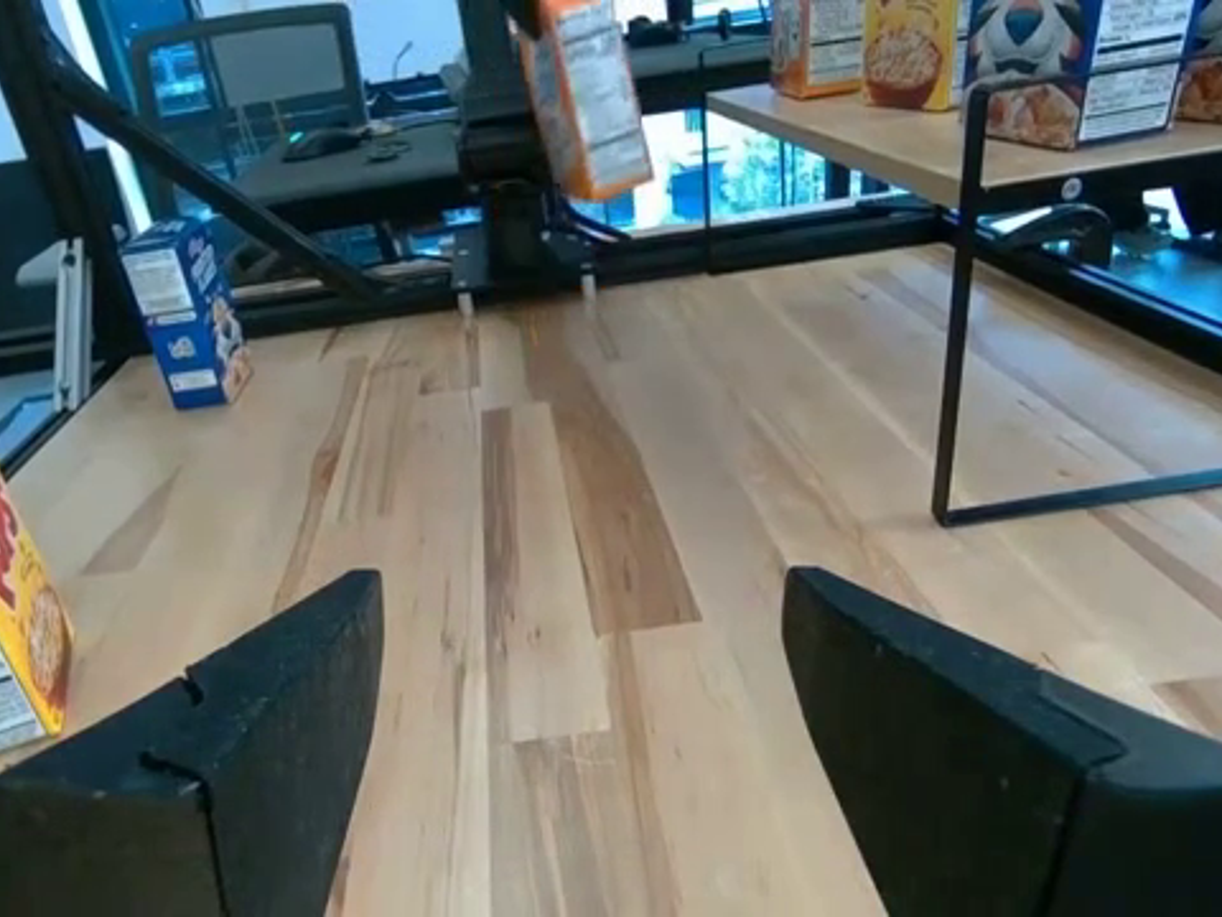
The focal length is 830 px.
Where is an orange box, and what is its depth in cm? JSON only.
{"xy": [576, 62], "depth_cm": 46.3}
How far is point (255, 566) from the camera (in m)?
0.414
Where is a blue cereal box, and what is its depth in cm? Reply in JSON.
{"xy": [174, 268], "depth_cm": 55.4}
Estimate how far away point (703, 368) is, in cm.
55.3
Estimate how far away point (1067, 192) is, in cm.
30.0
